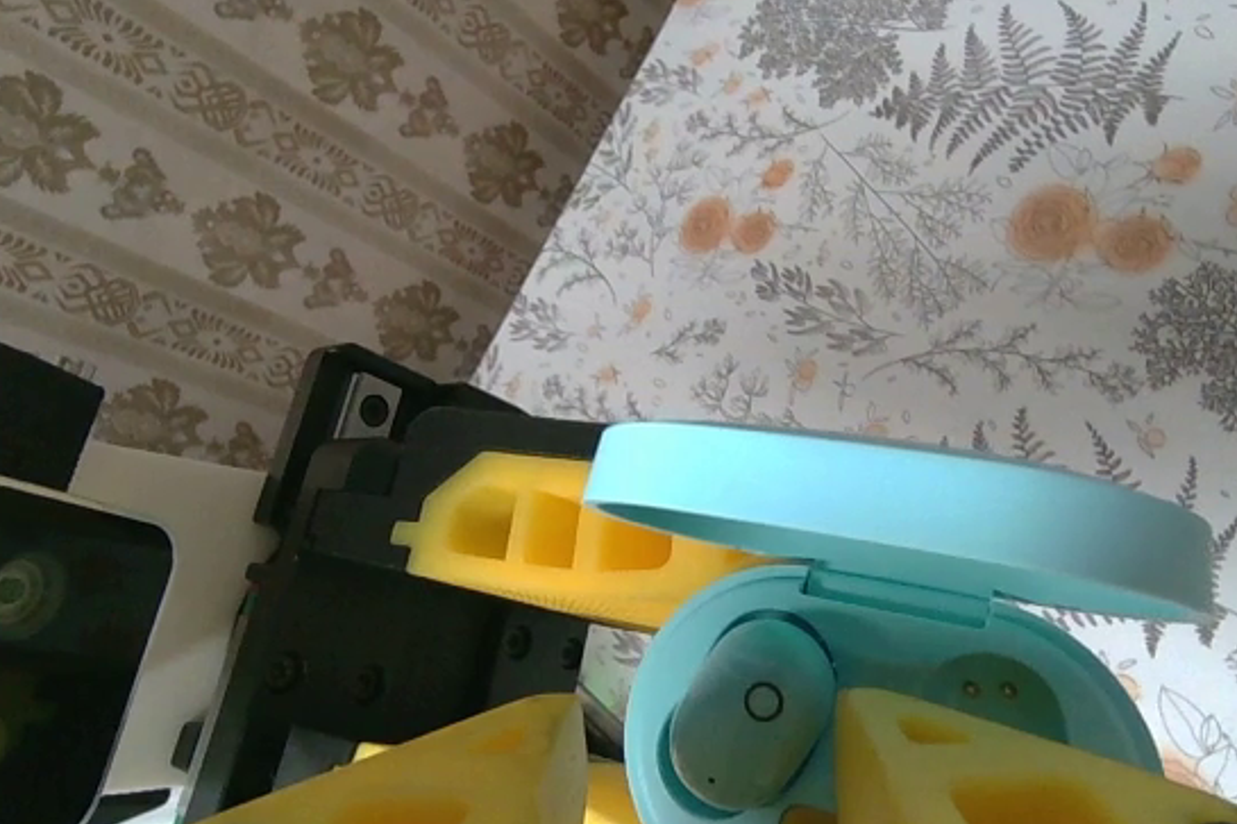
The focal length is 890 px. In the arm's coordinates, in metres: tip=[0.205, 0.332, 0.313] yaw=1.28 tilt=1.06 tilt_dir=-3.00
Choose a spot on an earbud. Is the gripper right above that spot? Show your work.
Earbud: pixel (754, 711)
Going straight down, the gripper lands at: (732, 735)
Gap right in the picture ≈ 0.002 m
Gap up in the picture ≈ 0.003 m
Picture right, in the arm's axes = (cos(yaw), sin(yaw)) = (cos(1.28), sin(1.28)) = (0.287, 0.958)
Picture up, in the arm's axes = (-sin(yaw), cos(yaw)) = (-0.958, 0.287)
Move = gap right * picture right + gap up * picture up = 0.002 * (0.287, 0.958) + 0.003 * (-0.958, 0.287) = (-0.002, 0.003) m
Target = tip + move = (0.205, 0.332) + (-0.002, 0.003) = (0.203, 0.335) m
Distance to move = sqrt((-0.002)^2 + 0.003^2) = 0.004 m
Lined up (within 0.02 m)? 0.004 < 0.02, so yes
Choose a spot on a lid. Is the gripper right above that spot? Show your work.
Lid: pixel (972, 525)
Going straight down, the gripper lands at: (732, 735)
Gap right in the picture ≈ 0.034 m
Gap up in the picture ≈ 0.014 m
Picture right, in the arm's axes = (cos(yaw), sin(yaw)) = (cos(1.28), sin(1.28)) = (0.287, 0.958)
Picture up, in the arm's axes = (-sin(yaw), cos(yaw)) = (-0.958, 0.287)
Move = gap right * picture right + gap up * picture up = 0.034 * (0.287, 0.958) + 0.014 * (-0.958, 0.287) = (-0.004, 0.037) m
Target = tip + move = (0.205, 0.332) + (-0.004, 0.037) = (0.201, 0.369) m
Distance to move = sqrt((-0.004)^2 + 0.037^2) = 0.037 m
Lined up (within 0.02 m)? 0.037 >= 0.02, so no
